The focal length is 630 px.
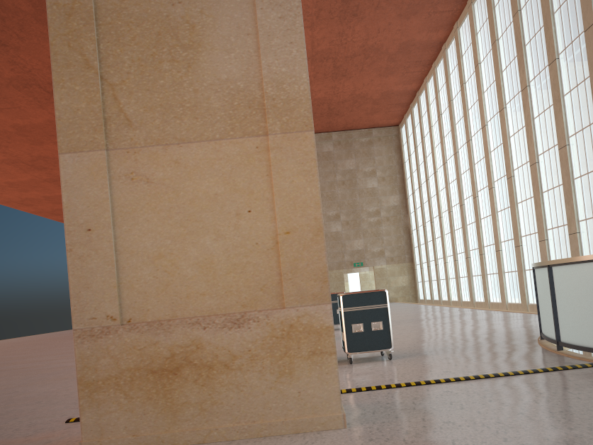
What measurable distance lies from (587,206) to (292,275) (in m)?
19.7

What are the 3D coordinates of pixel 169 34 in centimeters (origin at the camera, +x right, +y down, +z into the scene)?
(-151, -224, 774)

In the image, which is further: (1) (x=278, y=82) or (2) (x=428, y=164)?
(2) (x=428, y=164)

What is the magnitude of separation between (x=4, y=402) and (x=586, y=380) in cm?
1119

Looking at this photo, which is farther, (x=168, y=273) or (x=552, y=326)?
(x=552, y=326)

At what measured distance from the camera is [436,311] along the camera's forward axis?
1304 inches

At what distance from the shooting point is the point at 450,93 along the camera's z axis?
41.9 metres

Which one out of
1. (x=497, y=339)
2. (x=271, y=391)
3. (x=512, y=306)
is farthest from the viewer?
(x=512, y=306)

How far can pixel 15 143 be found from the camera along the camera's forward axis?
5668 centimetres

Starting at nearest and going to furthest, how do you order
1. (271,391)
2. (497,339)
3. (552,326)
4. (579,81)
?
(271,391), (552,326), (497,339), (579,81)

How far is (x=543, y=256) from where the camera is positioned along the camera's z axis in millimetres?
27905

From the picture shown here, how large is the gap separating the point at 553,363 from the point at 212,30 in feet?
25.0

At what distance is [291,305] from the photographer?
7318mm

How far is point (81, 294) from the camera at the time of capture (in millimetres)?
7368

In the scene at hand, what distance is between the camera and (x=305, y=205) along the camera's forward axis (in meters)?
7.45

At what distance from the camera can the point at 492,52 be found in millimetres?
32664

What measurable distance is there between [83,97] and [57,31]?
33.7 inches

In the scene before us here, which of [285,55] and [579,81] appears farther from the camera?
[579,81]

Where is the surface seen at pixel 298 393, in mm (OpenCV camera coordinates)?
(24, 1993, 7198)

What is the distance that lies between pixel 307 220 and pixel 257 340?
152 centimetres

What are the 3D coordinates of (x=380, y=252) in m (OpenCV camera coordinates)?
(8.22, 2.97, 61.29)

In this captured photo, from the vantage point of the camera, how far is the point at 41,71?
41.2 meters

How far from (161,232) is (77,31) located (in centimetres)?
260
